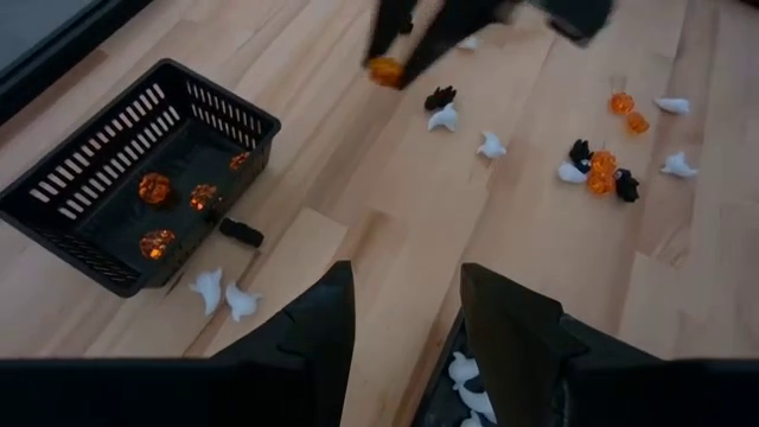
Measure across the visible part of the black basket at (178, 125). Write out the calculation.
True size ≈ 15.7 cm
Endpoints: (64, 260), (215, 84)
Apparent size = √((215 - 64)² + (260 - 84)²) = 232 px
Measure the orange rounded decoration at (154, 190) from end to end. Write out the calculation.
True size ≈ 2.4 cm
Endpoints: (154, 172), (154, 203)
Apparent size = 203 - 172 = 31 px
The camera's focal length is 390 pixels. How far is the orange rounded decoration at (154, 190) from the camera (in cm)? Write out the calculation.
Depth = focal length × true size / apparent size = 390 × 2.4 / 31 = 30.2 cm
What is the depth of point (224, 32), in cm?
38.6
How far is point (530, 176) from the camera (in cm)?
35.9
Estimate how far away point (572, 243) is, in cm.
33.5
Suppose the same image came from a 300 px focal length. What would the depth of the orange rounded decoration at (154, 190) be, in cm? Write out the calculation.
Depth = focal length × true size / apparent size = 300 × 2.4 / 31 = 23.2 cm
